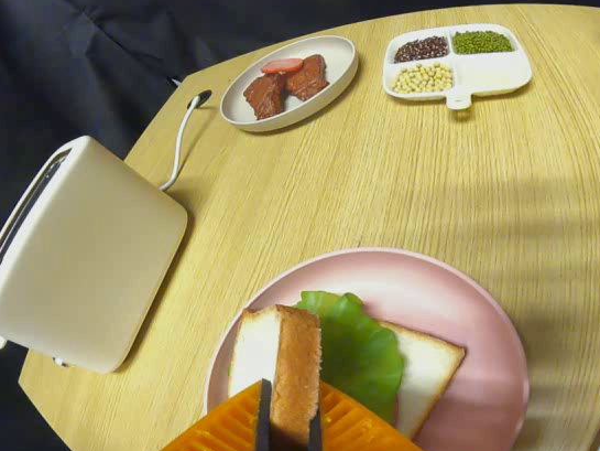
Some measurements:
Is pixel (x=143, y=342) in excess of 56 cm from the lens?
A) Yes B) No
B
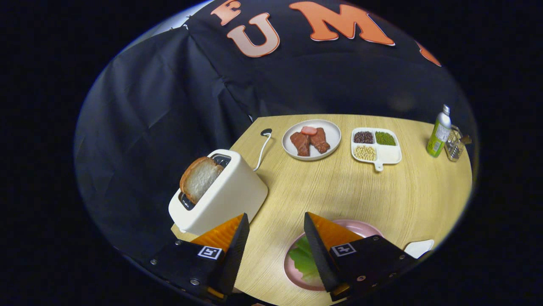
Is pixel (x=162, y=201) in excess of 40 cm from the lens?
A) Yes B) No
A
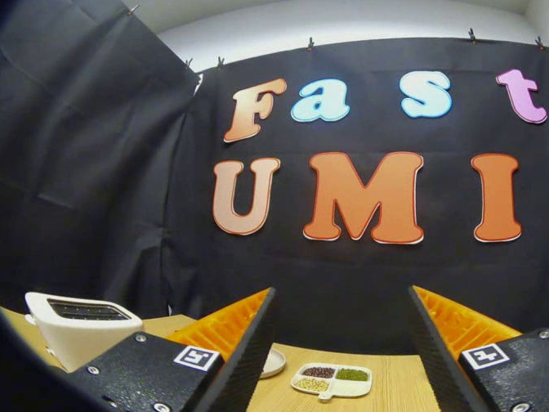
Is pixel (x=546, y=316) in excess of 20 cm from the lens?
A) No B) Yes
B
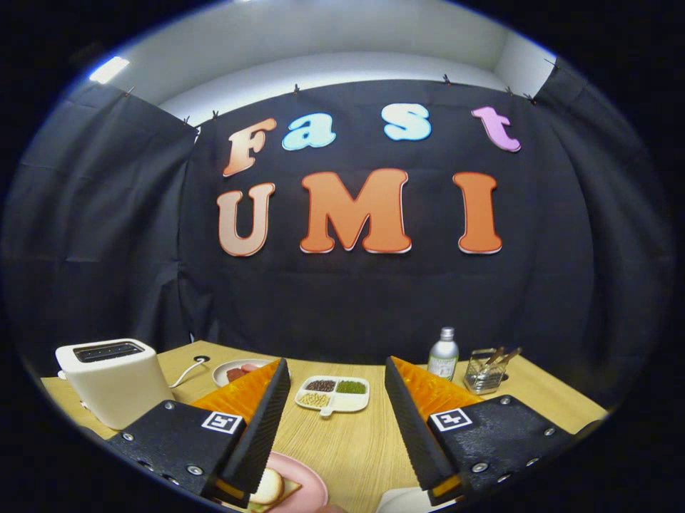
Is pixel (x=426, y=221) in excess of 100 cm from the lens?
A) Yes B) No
B
